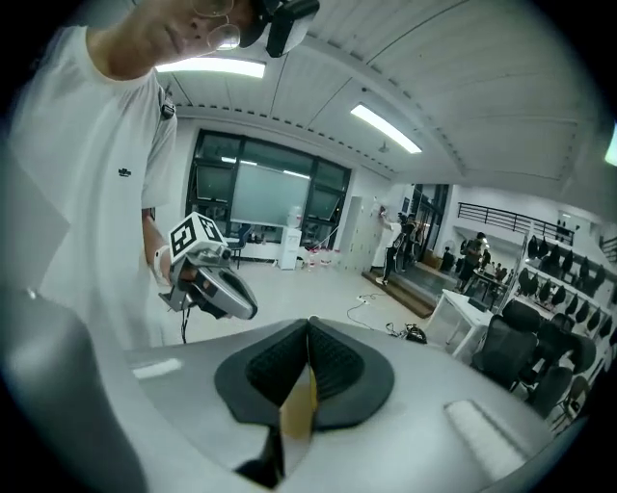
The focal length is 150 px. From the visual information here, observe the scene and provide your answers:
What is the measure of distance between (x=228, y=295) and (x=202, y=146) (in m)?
3.63

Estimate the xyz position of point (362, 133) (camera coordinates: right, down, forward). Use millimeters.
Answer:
(954, -1990, 2147)

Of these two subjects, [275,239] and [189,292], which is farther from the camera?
[275,239]

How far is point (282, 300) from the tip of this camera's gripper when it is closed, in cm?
197.8

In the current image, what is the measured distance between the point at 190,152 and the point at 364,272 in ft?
15.16

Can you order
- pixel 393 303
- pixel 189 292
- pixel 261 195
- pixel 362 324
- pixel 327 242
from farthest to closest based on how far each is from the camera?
pixel 327 242 → pixel 261 195 → pixel 393 303 → pixel 362 324 → pixel 189 292

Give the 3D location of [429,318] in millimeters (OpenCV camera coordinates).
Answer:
(2106, 1280, 1953)

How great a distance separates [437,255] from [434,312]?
5148 mm

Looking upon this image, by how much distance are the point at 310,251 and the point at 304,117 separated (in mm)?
2552

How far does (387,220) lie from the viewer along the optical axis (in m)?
3.23

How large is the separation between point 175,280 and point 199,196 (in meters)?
3.37

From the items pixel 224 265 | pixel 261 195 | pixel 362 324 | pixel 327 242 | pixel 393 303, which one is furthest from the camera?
pixel 327 242

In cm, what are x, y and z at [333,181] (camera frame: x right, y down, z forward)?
(61.2, -157.5, 343.1)

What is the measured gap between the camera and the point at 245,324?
1.37 meters

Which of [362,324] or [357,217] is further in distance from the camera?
[357,217]

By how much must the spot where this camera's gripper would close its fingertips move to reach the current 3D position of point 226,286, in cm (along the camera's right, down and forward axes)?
(-12.2, 1.2, 10.1)

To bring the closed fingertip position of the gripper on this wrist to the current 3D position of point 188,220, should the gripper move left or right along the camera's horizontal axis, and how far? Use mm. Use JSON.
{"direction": "left", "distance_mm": 217}

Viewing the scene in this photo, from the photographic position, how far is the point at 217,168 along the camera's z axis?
8.352 feet

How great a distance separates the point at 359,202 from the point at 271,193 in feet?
6.25

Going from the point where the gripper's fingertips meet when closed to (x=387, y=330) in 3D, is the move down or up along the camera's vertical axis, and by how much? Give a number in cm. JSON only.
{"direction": "down", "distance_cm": 108.4}

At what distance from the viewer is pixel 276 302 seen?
6.052 feet

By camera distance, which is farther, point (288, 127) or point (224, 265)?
point (288, 127)

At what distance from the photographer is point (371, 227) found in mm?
3158

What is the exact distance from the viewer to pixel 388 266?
2.81m

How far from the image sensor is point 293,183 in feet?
10.17

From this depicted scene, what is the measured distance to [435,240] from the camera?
510.1 centimetres

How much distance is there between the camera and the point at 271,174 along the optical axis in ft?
9.50
